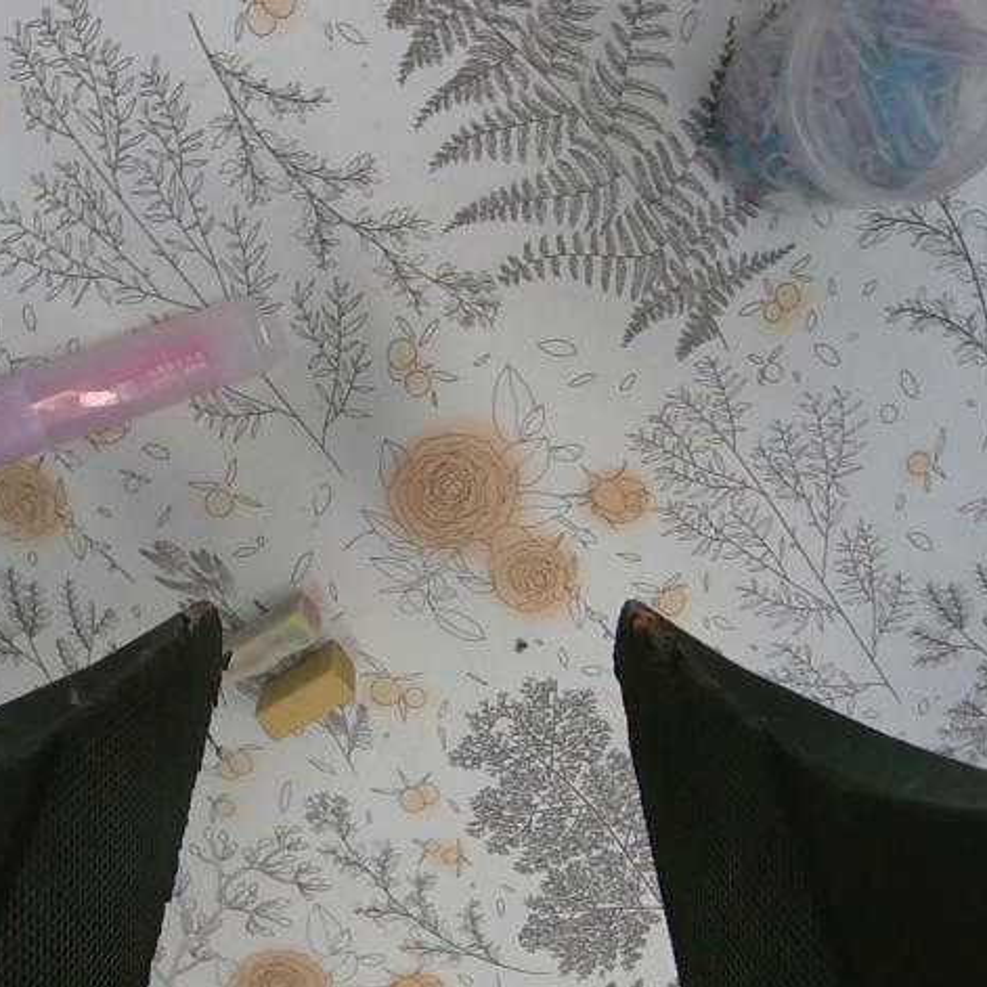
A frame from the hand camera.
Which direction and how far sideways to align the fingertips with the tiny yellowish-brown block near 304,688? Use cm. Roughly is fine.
4 centimetres left

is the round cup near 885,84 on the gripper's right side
Yes

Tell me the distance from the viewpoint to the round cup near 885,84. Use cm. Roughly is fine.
About 21 centimetres

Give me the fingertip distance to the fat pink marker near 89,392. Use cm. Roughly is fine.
About 15 centimetres

